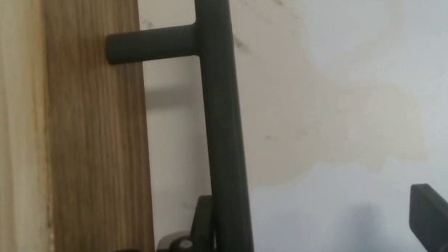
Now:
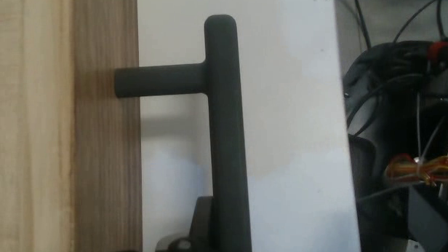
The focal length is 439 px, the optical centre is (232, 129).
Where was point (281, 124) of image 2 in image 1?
out of view
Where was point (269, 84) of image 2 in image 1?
out of view
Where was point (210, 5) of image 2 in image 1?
out of view
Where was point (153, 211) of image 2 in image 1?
[447, 146]
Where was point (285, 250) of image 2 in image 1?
out of view
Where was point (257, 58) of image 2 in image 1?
out of view
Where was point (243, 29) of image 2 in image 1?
out of view
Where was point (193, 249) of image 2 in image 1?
on the gripper
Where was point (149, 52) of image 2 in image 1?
out of view
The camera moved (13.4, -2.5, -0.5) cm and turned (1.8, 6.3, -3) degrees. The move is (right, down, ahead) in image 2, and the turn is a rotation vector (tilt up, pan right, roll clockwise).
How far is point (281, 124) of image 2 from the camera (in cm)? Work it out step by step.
Match in image 1: out of view, so can't triangulate
Estimated depth ≈ 26.7 cm
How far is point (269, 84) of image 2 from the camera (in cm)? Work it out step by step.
Match in image 1: out of view, so can't triangulate
Estimated depth ≈ 27.2 cm
